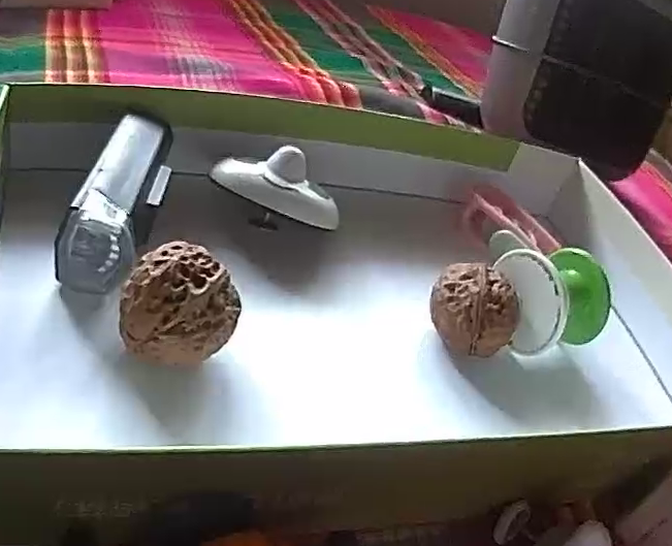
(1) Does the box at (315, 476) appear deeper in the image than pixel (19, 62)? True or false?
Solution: false
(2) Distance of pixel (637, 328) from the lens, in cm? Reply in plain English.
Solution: The camera sees pixel (637, 328) at a depth of 24.2 centimeters.
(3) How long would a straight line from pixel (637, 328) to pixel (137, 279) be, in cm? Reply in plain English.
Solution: Between pixel (637, 328) and pixel (137, 279), the distance is 19.8 centimeters.
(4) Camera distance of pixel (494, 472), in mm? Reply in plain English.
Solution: Seen from the camera, pixel (494, 472) lies at a depth of 132 millimeters.
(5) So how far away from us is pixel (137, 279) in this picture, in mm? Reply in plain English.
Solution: The range from the camera to pixel (137, 279) is 142 millimeters.
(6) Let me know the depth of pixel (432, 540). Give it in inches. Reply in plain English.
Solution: The z-distance from the camera to pixel (432, 540) is 5.6 inches.
